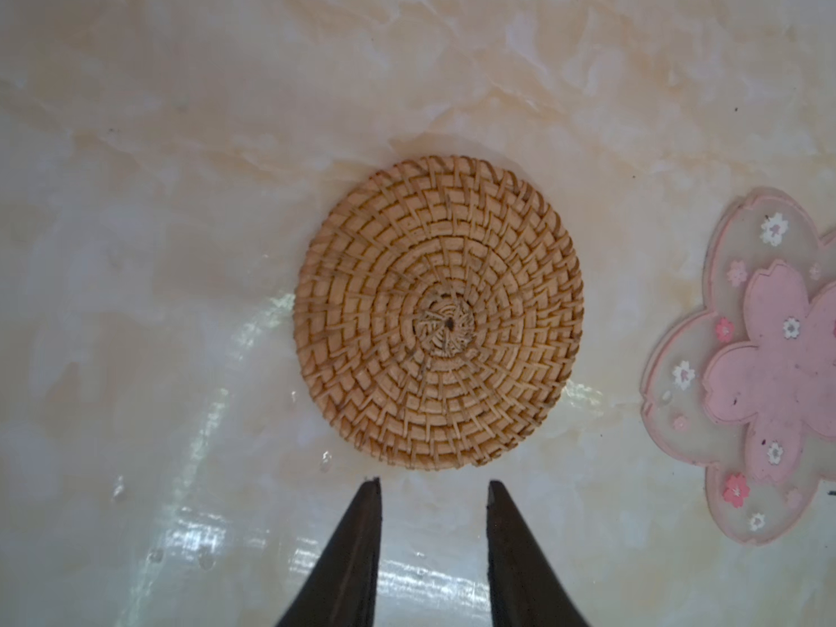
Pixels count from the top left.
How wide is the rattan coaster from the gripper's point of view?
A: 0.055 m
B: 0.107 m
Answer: B: 0.107 m
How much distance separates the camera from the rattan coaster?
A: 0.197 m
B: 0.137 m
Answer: B: 0.137 m
